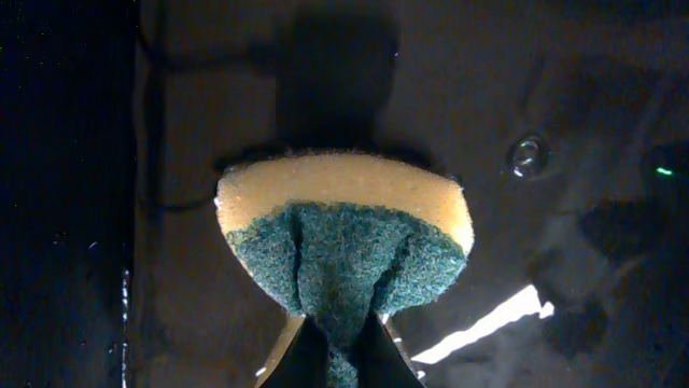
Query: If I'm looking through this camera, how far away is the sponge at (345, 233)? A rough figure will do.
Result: Close to 9 cm.
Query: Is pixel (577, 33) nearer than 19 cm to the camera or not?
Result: yes
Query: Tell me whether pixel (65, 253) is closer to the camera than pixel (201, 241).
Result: yes
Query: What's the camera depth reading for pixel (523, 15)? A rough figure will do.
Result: Close to 8 cm.
